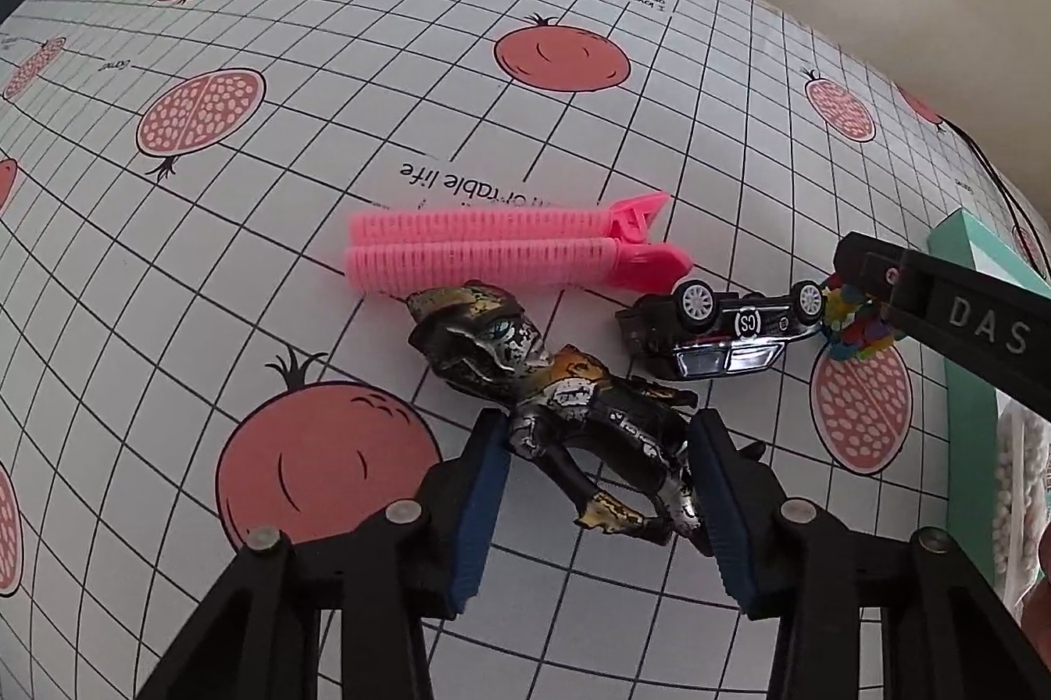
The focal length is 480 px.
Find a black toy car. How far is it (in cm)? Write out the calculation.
Location: (698, 330)
Opposite edges: (718, 291), (728, 375)
Span in the image = √((728 − 718)² + (375 − 291)²) = 85 px
Actual span ≈ 2.5 cm
Distance from the camera = focal length × actual span / span in the image = 480 × 2.5 / 85 = 14.1 cm
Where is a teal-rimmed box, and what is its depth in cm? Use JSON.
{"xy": [959, 239], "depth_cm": 21.7}
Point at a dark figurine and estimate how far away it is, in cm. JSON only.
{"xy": [477, 338], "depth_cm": 11.4}
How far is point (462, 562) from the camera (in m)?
0.071
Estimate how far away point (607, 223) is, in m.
0.150
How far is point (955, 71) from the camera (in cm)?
35.9
